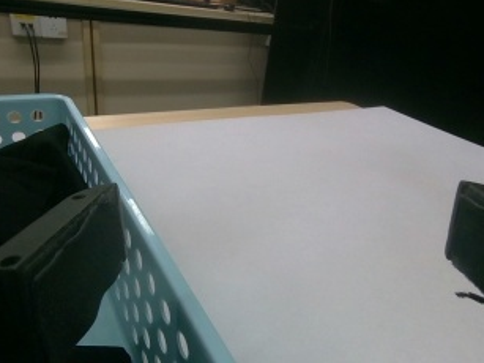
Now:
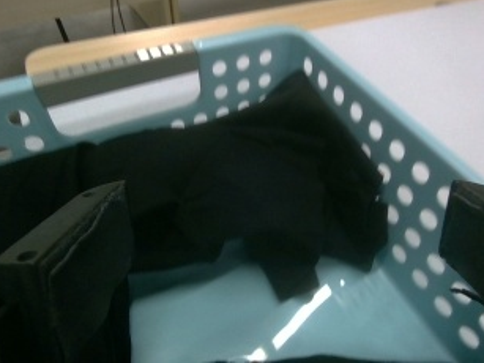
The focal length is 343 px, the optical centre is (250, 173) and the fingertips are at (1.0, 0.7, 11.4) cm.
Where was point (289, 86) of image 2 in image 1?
[42, 132]
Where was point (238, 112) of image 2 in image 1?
out of view
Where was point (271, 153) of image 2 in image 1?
[5, 176]
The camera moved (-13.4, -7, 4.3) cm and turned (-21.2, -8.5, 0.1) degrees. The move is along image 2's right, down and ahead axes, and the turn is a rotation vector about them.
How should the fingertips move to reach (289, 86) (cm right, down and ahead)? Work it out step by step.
Match in image 1: (42, 132)
Lens distortion: small
With the camera's turn undone = (42, 132) rotated by (21.2, 8.5, -0.1) degrees = (87, 0)
Shift in x = 87 - 289 = -202 px
Pixels from centre = 87 - 250 = -163 px
Depth = (focal length · move right - pixels from centre · move ahead) / shift = (343 · (-13.4) - (-163) · 4.3) / (-202) = (-4596.2 - (-700.9)) / (-202) = -3895.3 / (-202) = 19.3 cm
Right of the camera = (x - centre x) · depth / focal length = (289 - 250) · 19.3 / 343 = 2.2 cm
Down from the camera = (y - centre y) · depth / focal length = (86 - 173) · 19.3 / 343 = -4.9 cm
Offset = (right, down, depth) - fingertips = (2.2, -4.9, 19.3) - (1.0, 0.7, 11.4) = (1.2, -5.6, 7.9) cm
Between the fingers? no
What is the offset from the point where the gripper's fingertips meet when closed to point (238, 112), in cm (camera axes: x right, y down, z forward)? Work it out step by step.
Match in image 1: out of view, so can't triangulate
Depth by eye ≈ 19.2 cm
Right of the camera = (x - centre x) · depth / focal length = (238 - 250) · 19.2 / 343 = -0.7 cm
Down from the camera = (y - centre y) · depth / focal length = (112 - 173) · 19.2 / 343 = -3.4 cm
Offset = (right, down, depth) - fingertips = (-0.7, -3.4, 19.2) - (1.0, 0.7, 11.4) = (-1.7, -4.1, 7.8) cm
Between the fingers? no
